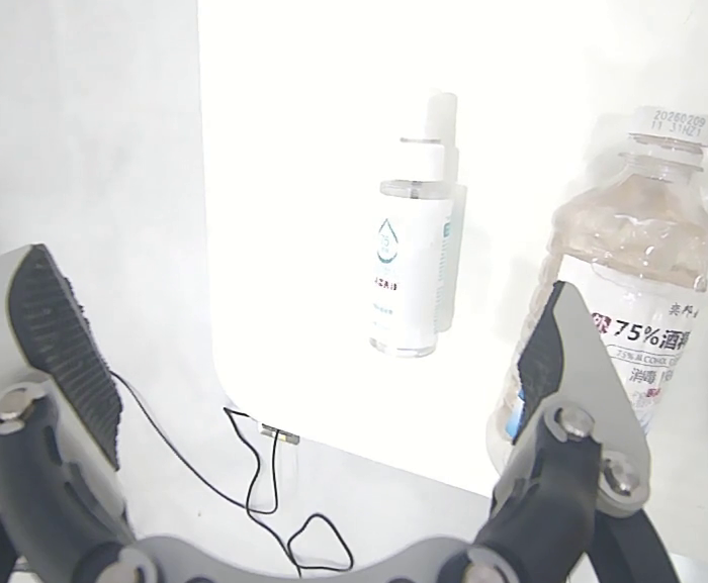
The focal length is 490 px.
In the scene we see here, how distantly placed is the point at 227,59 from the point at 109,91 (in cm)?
102.8

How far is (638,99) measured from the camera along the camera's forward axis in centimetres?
22.8

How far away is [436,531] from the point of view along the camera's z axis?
1.110m

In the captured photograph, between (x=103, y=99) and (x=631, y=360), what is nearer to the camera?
(x=631, y=360)

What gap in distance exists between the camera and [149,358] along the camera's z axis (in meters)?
1.295

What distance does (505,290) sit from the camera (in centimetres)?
27.7

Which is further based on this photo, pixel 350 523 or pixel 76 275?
pixel 76 275

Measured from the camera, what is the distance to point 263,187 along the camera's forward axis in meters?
0.318

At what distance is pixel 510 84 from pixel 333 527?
1.188 m

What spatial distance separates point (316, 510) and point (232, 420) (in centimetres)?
30.2

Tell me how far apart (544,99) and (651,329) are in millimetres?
120

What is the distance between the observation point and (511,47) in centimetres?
24.1

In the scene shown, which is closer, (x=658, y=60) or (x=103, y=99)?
(x=658, y=60)

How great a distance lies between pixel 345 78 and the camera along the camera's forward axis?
0.905 ft

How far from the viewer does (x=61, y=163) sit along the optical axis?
1.239m

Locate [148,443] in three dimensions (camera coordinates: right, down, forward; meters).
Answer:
(-0.602, 0.447, 1.387)

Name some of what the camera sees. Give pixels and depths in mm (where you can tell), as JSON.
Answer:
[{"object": "clear bottle", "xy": [647, 250]}, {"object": "smaller white spray bottle", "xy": [412, 260], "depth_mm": 255}]

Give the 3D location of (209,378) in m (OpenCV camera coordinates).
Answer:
(-0.369, 0.224, 1.231)
